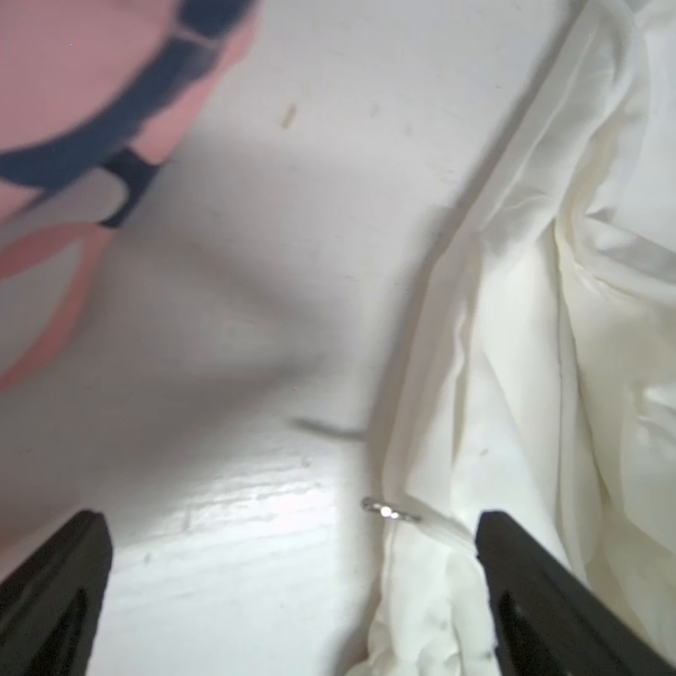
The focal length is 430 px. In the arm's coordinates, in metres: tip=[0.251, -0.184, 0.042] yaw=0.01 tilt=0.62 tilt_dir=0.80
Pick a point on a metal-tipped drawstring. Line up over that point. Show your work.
Metal-tipped drawstring: at (389, 511)
Where the gripper would land: (250, 471)
Error right in the picture ≈ 0.042 m
Error up in the picture ≈ -0.016 m
Picture right, in the arm's axes = (cos(yaw), sin(yaw)) = (cos(0.01), sin(0.01)) = (1.000, 0.010)
Picture up, in the arm's axes = (-sin(yaw), cos(yaw)) = (-0.010, 1.000)
Move = error right · picture right + error up · picture up = 0.042 · (1.000, 0.010) + (-0.016) · (-0.010, 1.000) = (0.042, -0.016) m
New position = tip + move = (0.251, -0.184) + (0.042, -0.016) = (0.293, -0.200) m
Length of the move = √(0.042² + (-0.016)²) = 0.045 m
Already lined up (within 0.02 m)? 0.045 ≥ 0.02, so no
